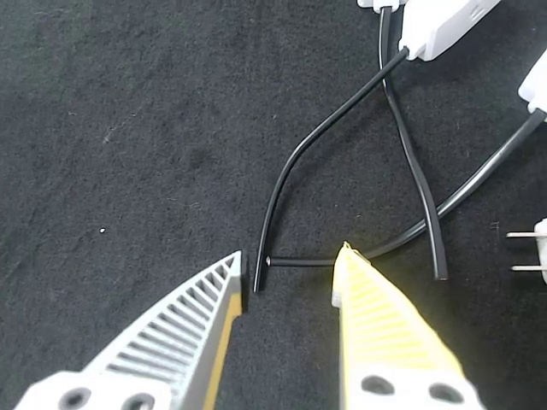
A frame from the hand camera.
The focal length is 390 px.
Query: How far is the spot at pixel <378, 42> from me, looking through this camera?
Result: 191 mm.
Query: Distance from the spot at pixel <378, 42> to the spot at pixel <420, 140>?
Result: 55 mm.
Query: Given the spot at pixel <485, 342> and the spot at pixel <420, 140>, return the one farther from the camera.
Result: The spot at pixel <420, 140>.
Query: Depth of the spot at pixel <175, 385> from the viewer?
Result: 82 mm.
Query: From the spot at pixel <320, 116>, how far is the spot at pixel <485, 342>?
Result: 118 mm.
Query: Please determine how far apart the spot at pixel <175, 385> and the spot at pixel <386, 173> are.
Result: 128 mm.
